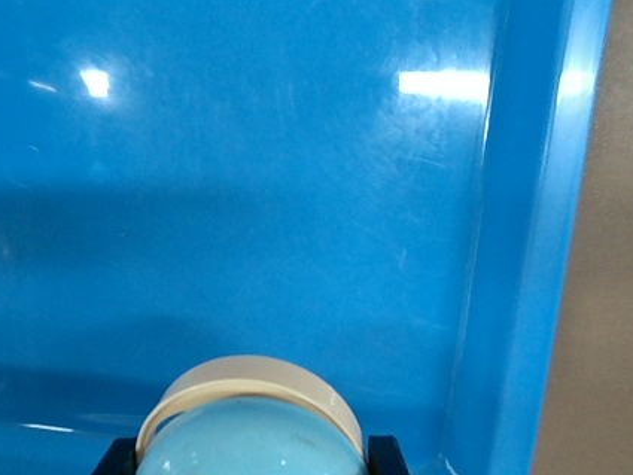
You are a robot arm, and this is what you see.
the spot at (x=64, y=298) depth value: 0.23 meters
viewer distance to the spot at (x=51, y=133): 0.22 meters
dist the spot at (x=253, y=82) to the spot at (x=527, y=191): 0.10 meters
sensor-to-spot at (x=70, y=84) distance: 0.21 meters
